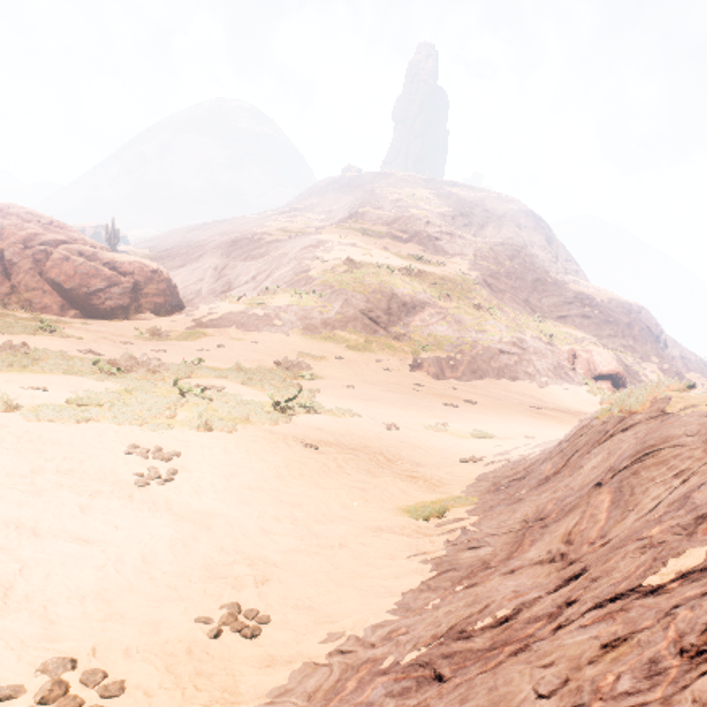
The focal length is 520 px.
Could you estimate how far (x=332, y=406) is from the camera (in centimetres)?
1493

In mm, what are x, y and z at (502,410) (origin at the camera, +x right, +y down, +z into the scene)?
(6064, 2302, 20274)

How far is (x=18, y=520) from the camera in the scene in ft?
18.5

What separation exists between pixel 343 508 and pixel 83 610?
11.7 feet

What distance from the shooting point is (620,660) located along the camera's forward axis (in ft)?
6.09

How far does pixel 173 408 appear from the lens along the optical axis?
11.1m

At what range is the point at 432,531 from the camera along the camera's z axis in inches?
224

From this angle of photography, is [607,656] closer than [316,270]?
Yes

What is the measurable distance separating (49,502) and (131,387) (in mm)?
6705

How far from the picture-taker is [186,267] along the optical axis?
187 feet

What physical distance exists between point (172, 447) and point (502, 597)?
6.83 m

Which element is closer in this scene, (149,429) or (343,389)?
(149,429)

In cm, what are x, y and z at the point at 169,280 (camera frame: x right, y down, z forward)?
(-961, -376, 2914)

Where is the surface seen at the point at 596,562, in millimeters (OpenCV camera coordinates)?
(1578, 1355, 3120)

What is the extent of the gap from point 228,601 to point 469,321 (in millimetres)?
30424

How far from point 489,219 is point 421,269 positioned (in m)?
30.2

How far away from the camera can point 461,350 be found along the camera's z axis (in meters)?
29.8

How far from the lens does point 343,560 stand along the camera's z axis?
16.9ft

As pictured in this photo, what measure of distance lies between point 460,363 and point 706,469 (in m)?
25.4

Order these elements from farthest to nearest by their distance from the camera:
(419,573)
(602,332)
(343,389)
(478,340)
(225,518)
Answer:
(602,332) > (478,340) > (343,389) > (225,518) > (419,573)

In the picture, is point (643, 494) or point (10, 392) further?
point (10, 392)

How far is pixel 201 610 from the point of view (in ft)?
14.3

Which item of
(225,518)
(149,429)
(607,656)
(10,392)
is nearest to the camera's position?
(607,656)
